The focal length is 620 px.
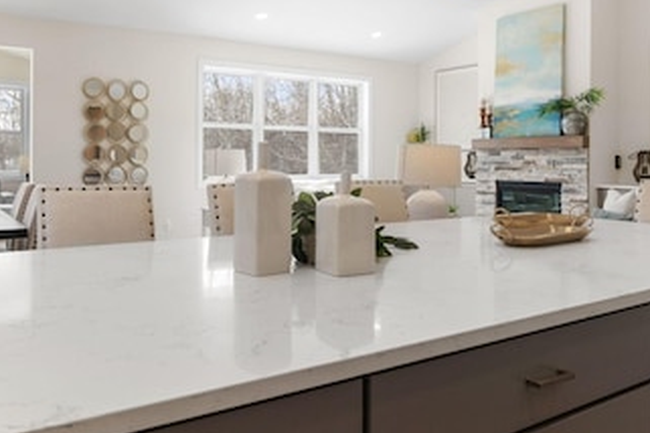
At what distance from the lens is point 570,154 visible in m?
6.04

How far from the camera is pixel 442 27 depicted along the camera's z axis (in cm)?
745

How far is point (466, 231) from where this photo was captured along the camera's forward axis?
2.21 metres

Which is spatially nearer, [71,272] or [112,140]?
[71,272]

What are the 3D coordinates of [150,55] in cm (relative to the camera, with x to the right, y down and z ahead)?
(-190, -176, 651)

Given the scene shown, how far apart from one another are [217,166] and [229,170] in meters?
0.13

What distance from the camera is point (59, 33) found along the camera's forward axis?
19.5 ft

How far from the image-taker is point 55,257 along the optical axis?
1609 mm

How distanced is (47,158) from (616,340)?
5.84 meters

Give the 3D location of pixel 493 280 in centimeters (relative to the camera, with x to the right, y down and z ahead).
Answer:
(35, 13, 134)

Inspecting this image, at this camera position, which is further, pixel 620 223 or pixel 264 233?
pixel 620 223

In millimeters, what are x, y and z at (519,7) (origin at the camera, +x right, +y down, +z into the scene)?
(2036, -2213, 6381)

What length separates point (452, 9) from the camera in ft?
22.7

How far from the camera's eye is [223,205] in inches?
104

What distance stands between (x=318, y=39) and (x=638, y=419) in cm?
655

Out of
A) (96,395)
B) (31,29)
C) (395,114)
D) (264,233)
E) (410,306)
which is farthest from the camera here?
(395,114)

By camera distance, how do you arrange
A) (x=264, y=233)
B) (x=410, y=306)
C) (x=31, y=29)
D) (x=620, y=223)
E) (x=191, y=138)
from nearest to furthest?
1. (x=410, y=306)
2. (x=264, y=233)
3. (x=620, y=223)
4. (x=31, y=29)
5. (x=191, y=138)

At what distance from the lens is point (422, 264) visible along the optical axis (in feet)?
5.04

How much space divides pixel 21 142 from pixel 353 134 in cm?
439

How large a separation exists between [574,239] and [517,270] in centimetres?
53

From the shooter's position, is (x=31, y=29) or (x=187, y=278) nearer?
(x=187, y=278)

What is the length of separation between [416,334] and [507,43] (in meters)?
6.15

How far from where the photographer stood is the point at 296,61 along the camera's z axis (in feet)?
25.0
